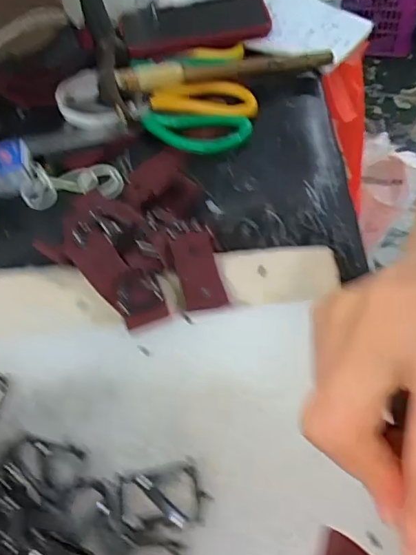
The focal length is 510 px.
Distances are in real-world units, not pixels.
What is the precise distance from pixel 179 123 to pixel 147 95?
0.045 metres

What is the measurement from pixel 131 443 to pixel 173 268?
0.128 m

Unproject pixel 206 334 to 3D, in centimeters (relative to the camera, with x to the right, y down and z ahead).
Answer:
(-0.1, 3.3, 29.3)

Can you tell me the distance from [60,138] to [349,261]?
313mm

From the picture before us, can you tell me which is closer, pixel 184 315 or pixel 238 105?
pixel 184 315

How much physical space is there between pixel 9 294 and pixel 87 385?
10.9cm

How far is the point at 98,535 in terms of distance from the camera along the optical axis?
8.98 inches

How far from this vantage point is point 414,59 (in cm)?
203.5

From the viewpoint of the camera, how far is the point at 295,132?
18.75 inches

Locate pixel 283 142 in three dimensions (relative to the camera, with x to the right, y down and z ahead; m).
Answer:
(0.069, -0.124, 0.466)

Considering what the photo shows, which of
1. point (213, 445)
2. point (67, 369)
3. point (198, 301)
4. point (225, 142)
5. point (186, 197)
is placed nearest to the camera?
point (213, 445)

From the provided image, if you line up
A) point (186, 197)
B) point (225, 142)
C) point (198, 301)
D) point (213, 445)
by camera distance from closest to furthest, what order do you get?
point (213, 445), point (198, 301), point (186, 197), point (225, 142)

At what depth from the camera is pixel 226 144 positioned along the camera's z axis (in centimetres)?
46.2

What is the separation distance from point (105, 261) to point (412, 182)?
82.1 cm

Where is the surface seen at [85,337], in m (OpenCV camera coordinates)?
(-0.073, 0.035, 0.299)

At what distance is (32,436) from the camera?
10.12 inches

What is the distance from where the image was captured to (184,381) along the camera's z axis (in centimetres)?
27.6

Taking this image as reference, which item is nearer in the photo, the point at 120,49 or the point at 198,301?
the point at 198,301

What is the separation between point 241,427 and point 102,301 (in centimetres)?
13.1

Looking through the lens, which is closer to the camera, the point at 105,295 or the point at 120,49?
the point at 105,295

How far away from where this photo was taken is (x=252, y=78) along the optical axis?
0.512 m

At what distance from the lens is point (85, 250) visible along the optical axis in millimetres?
352

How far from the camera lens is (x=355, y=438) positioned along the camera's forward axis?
14.9 cm
